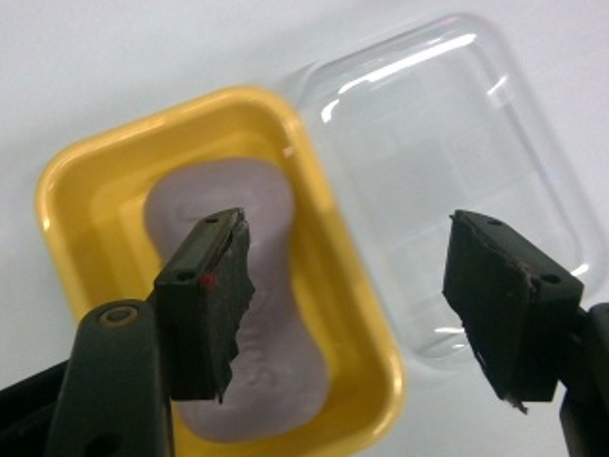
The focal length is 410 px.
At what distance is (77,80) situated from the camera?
17.4 centimetres

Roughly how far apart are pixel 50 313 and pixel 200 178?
0.088 m

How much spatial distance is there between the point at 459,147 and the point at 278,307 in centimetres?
11.0

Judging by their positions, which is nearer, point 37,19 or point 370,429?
point 370,429

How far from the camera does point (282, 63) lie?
180 millimetres

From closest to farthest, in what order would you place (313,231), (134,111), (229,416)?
(229,416)
(313,231)
(134,111)

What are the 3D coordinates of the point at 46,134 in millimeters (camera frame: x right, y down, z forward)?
(-107, -39, 172)

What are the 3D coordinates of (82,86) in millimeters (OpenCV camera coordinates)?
(-93, -60, 174)

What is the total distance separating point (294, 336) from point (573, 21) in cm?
19.2

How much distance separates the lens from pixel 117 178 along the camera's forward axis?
152mm

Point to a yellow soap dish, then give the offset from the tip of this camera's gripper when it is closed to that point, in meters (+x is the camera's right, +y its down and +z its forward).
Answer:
(88, 191), offset (-0.088, -0.021, 0.033)

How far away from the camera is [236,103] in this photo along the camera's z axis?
143 mm

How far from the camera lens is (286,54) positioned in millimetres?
180

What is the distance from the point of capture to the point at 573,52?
18.8 cm

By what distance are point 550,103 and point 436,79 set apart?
2.13 inches

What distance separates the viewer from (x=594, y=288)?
17.9 cm

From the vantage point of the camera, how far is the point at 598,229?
181 mm

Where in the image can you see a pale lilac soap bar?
(238, 200)

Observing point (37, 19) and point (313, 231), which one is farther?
point (37, 19)
